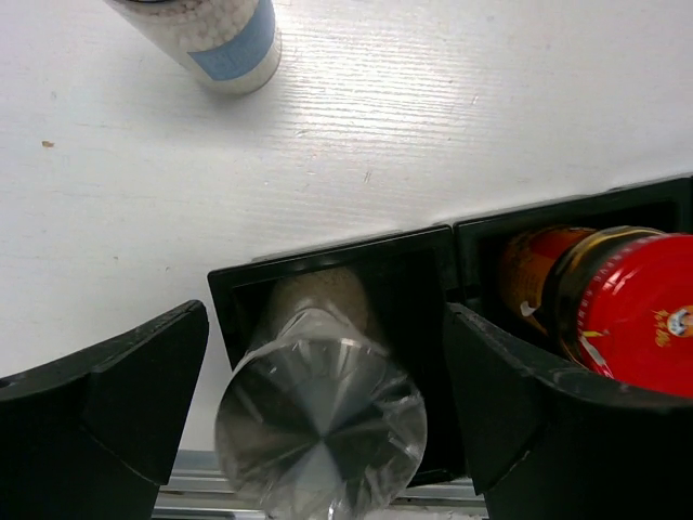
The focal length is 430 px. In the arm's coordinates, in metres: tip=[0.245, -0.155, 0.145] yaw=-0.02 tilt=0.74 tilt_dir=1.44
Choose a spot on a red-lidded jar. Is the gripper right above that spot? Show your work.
Red-lidded jar: at (614, 289)
Spot straight below the gripper: (323, 311)
Error right in the picture ≈ 0.103 m
Error up in the picture ≈ 0.007 m
Picture right, in the arm's axes = (cos(yaw), sin(yaw)) = (cos(-0.02), sin(-0.02)) = (1.000, -0.020)
Picture up, in the arm's axes = (-sin(yaw), cos(yaw)) = (0.020, 1.000)
Move = error right * picture right + error up * picture up = 0.103 * (1.000, -0.020) + 0.007 * (0.020, 1.000) = (0.103, 0.005) m
Goal = tip + move = (0.245, -0.155) + (0.103, 0.005) = (0.348, -0.150) m
Distance to move = sqrt(0.103^2 + 0.005^2) = 0.103 m
Lined up (within 0.02 m)? 0.103 >= 0.02, so no
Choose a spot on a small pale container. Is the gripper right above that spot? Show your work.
Small pale container: at (227, 40)
Spot straight below the gripper: (323, 311)
Error right in the picture ≈ -0.036 m
Error up in the picture ≈ 0.103 m
Picture right, in the arm's axes = (cos(yaw), sin(yaw)) = (cos(-0.02), sin(-0.02)) = (1.000, -0.020)
Picture up, in the arm's axes = (-sin(yaw), cos(yaw)) = (0.020, 1.000)
Move = error right * picture right + error up * picture up = -0.036 * (1.000, -0.020) + 0.103 * (0.020, 1.000) = (-0.034, 0.104) m
Goal = tip + move = (0.245, -0.155) + (-0.034, 0.104) = (0.211, -0.051) m
Distance to move = sqrt((-0.034)^2 + 0.104^2) = 0.109 m
Lined up (within 0.02 m)? 0.109 >= 0.02, so no
